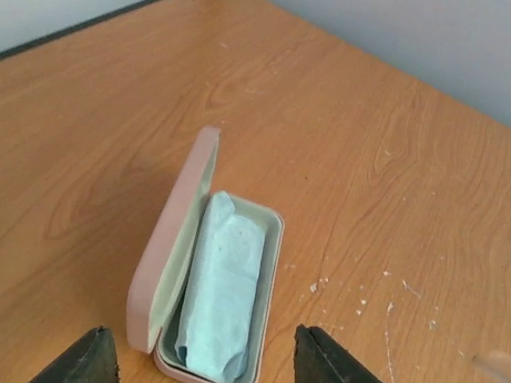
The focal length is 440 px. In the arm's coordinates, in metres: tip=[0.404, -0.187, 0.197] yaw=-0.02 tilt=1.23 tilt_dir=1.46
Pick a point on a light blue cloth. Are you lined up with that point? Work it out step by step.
Light blue cloth: pixel (216, 313)
Where the gripper would land if it went straight down: below the picture
Gap right in the picture ≈ 0.053 m
Gap up in the picture ≈ 0.115 m
Picture right, in the arm's axes = (cos(yaw), sin(yaw)) = (cos(-0.02), sin(-0.02)) = (1.000, -0.020)
Picture up, in the arm's axes = (-sin(yaw), cos(yaw)) = (0.020, 1.000)
Move = gap right × picture right + gap up × picture up = 0.053 × (1.000, -0.020) + 0.115 × (0.020, 1.000) = (0.055, 0.114) m
New position = tip + move = (0.404, -0.187) + (0.055, 0.114) = (0.459, -0.073) m
Distance to move = √(0.055² + 0.114²) = 0.127 m
Lined up (within 0.02 m)? 0.127 ≥ 0.02, so no
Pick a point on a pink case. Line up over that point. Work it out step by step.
Pink case: pixel (156, 288)
Where the gripper would land if it went straight down: below the picture
Gap right in the picture ≈ 0.000 m
Gap up in the picture ≈ 0.082 m
Picture right, in the arm's axes = (cos(yaw), sin(yaw)) = (cos(-0.02), sin(-0.02)) = (1.000, -0.020)
Picture up, in the arm's axes = (-sin(yaw), cos(yaw)) = (0.020, 1.000)
Move = gap right × picture right + gap up × picture up = 0.000 × (1.000, -0.020) + 0.082 × (0.020, 1.000) = (0.002, 0.082) m
New position = tip + move = (0.404, -0.187) + (0.002, 0.082) = (0.406, -0.105) m
Distance to move = √(0.002² + 0.082²) = 0.082 m
Lined up before the move (within 0.02 m)? 0.082 ≥ 0.02, so no
